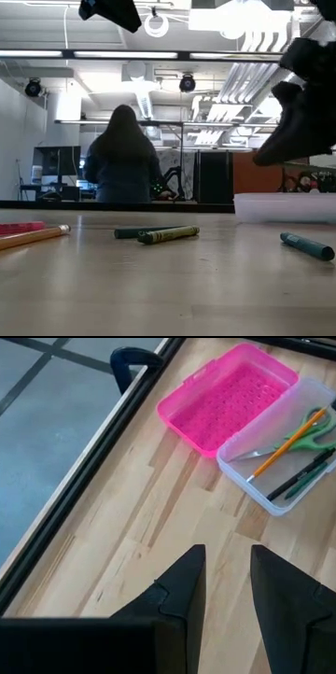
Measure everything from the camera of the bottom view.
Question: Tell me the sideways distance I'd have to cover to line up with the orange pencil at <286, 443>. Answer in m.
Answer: right: 0.114 metres

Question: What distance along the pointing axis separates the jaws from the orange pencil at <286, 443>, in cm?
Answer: ~37.1 centimetres

